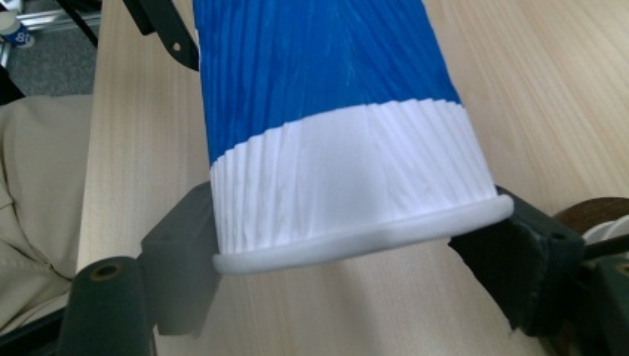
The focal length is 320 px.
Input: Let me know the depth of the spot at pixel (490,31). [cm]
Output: 24.0 centimetres.
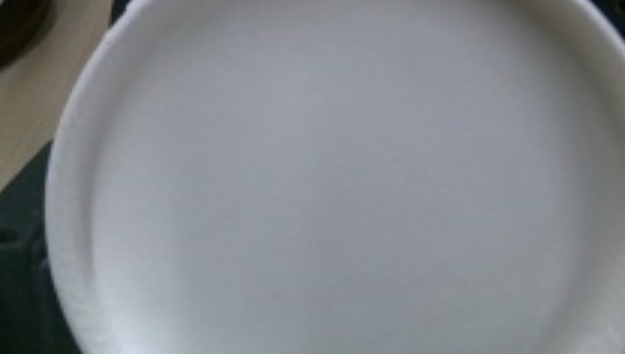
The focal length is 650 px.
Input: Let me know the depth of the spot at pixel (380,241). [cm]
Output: 7.4 centimetres.
